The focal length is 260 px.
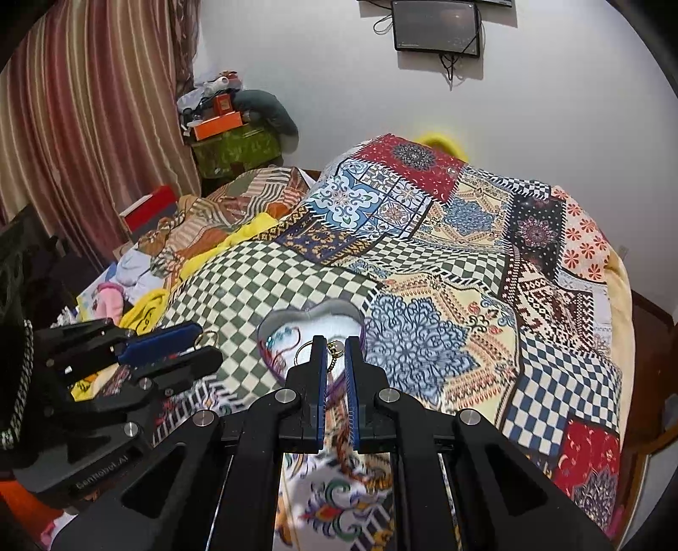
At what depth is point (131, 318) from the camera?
0.503 m

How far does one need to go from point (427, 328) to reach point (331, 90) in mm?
1460

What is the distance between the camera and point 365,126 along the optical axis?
1260 millimetres

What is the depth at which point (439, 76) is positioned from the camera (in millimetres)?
864

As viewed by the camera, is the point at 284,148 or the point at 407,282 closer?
the point at 407,282

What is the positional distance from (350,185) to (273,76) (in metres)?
1.406

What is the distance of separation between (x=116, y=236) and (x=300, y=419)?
1.809 m

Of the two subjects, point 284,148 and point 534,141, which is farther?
point 284,148

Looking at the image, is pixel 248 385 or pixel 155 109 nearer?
pixel 248 385

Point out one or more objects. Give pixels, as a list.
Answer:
- red-and-teal cord bracelet (282, 341)
- dangling chain (335, 352)

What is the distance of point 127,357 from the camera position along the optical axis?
0.113 m

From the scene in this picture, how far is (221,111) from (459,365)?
1.551 meters

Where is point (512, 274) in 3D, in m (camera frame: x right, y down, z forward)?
(0.261, -0.009, 0.309)

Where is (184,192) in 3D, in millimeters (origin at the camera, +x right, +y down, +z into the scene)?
(-1021, -620, 1564)

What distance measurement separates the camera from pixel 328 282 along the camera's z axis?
0.987 ft

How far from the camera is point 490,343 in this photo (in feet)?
0.700

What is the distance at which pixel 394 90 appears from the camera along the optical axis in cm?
103.2

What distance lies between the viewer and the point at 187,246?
0.727 metres
